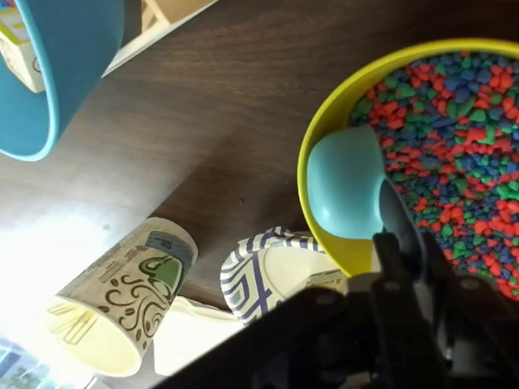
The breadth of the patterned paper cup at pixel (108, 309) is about 7.0 cm.
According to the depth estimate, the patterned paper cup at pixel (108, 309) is 35.4 cm from the camera.
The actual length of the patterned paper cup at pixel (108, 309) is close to 14.0 cm.
